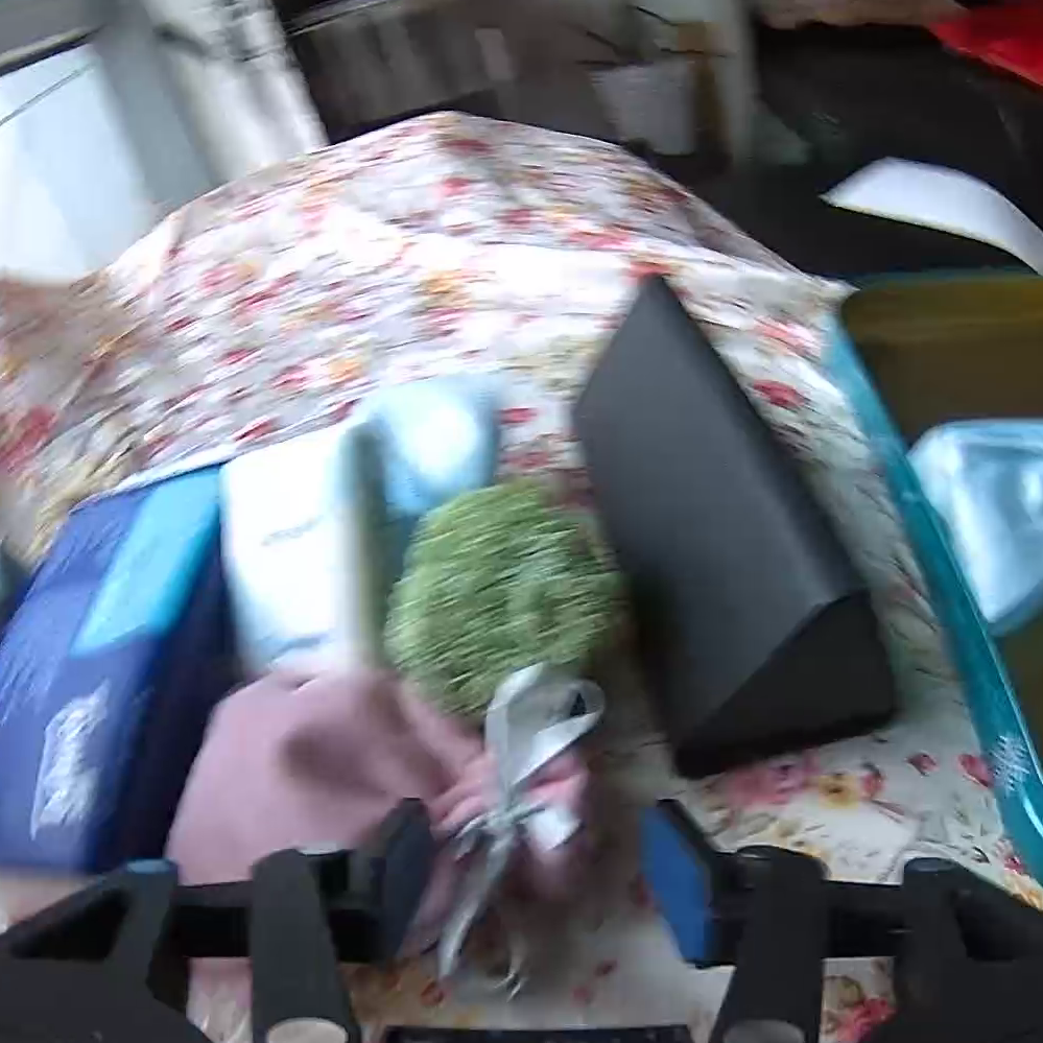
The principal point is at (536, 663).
Operator: How is the green pompom positioned relative to the camera? Give its x, y, z in cm, where the axes are x right, y down, z forward.
Robot: (-0.8, -1.0, 19.0)
Operator: where is the blue face mask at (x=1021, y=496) relative to the camera? answer as x, y, z in cm, using x right, y down, z forward.
Robot: (14.8, -4.0, 20.4)
